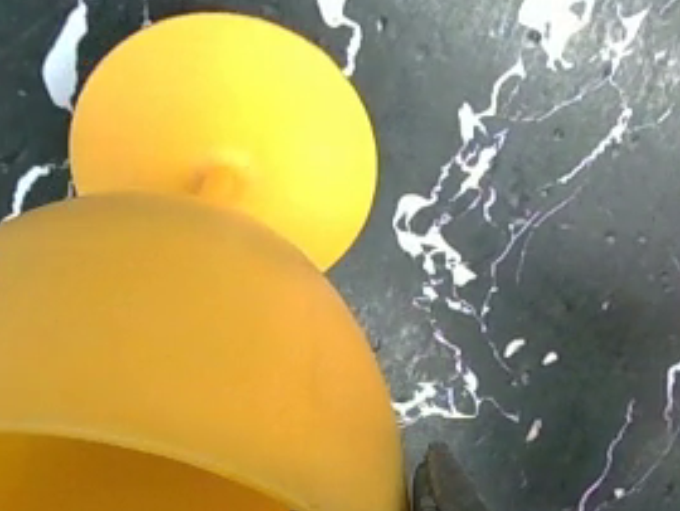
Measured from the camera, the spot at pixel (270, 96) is 0.229 m away.
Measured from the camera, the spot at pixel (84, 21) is 0.258 m away.
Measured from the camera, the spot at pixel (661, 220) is 0.279 m away.
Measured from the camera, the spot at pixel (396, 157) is 0.271 m away.
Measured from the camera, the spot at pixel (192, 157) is 0.231 m away.
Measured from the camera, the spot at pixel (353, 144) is 0.235 m away.
